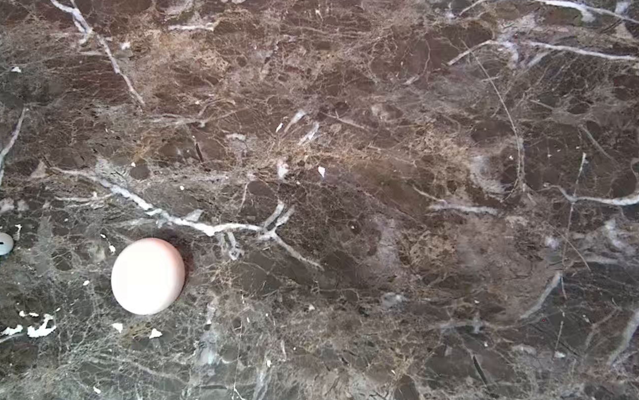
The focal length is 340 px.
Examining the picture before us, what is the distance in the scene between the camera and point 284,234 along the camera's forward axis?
0.817ft

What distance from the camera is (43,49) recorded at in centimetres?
30.5

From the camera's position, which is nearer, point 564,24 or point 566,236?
point 566,236

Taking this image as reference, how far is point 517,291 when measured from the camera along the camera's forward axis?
23.5 centimetres

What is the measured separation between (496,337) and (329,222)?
5.22 inches

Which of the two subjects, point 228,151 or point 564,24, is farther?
point 564,24

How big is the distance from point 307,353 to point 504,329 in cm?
13.2

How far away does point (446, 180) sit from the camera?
10.30 inches

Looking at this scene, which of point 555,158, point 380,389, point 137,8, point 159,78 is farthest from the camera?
point 137,8

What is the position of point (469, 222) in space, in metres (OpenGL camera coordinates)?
(0.107, -0.016, -0.251)

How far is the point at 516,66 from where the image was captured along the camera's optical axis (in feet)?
0.96

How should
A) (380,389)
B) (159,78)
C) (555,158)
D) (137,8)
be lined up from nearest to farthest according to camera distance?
(380,389)
(555,158)
(159,78)
(137,8)

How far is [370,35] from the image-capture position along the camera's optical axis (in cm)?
30.4

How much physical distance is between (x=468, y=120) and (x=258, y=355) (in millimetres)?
229

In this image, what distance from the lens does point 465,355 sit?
0.22 metres

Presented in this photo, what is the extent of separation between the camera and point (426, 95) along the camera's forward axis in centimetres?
28.5

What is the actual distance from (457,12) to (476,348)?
0.26m

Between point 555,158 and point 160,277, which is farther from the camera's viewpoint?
point 555,158

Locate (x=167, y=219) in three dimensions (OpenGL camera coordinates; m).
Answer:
(-0.117, -0.015, -0.253)

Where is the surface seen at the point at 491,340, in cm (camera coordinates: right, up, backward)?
(11.3, -8.8, -22.5)

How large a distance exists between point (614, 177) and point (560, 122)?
52 mm

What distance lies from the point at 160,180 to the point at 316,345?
0.551ft

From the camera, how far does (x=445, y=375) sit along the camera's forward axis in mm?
218
